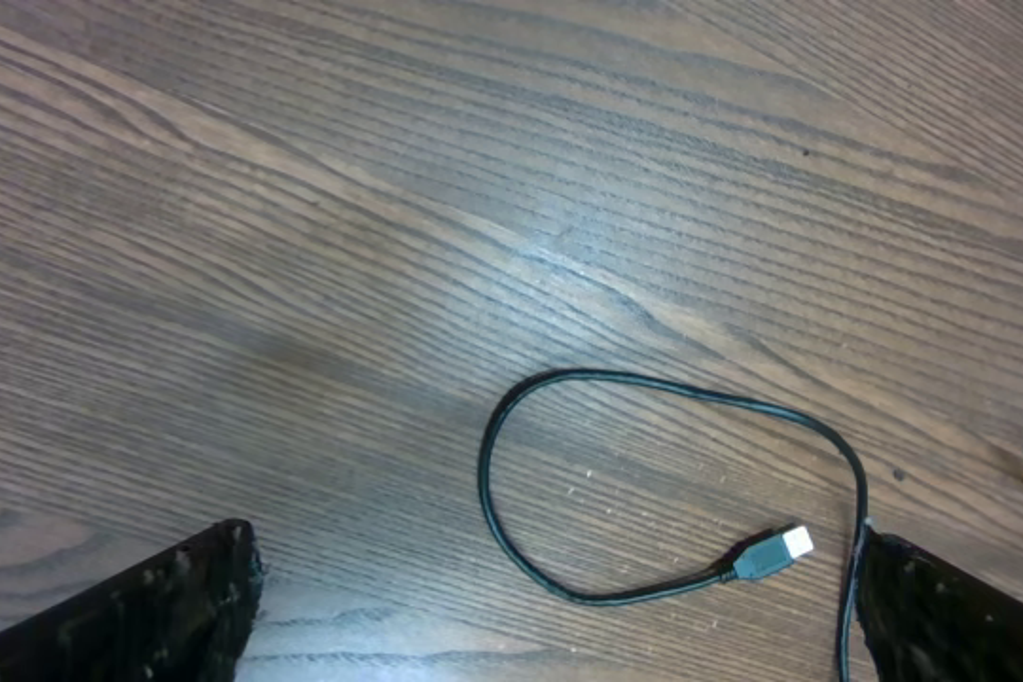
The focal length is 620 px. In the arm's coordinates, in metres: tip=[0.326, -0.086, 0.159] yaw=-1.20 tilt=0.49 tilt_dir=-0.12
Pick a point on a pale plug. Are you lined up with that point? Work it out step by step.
Pale plug: at (775, 550)
Where the gripper would land: (467, 409)
Gap right in the image: about 0.144 m
Gap up in the image: about -0.070 m
Image right, in the arm's axes = (cos(yaw), sin(yaw)) = (cos(-1.20), sin(-1.20)) = (0.362, -0.932)
Image up, in the arm's axes = (-sin(yaw), cos(yaw)) = (0.932, 0.362)
Move = gap right * image right + gap up * image up = 0.144 * (0.362, -0.932) + (-0.070) * (0.932, 0.362) = (-0.013, -0.160) m
Target = tip + move = (0.326, -0.086) + (-0.013, -0.160) = (0.313, -0.246) m
Length of the move = sqrt((-0.013)^2 + (-0.160)^2) = 0.161 m
Lined up (within 0.02 m)? 0.161 >= 0.02, so no
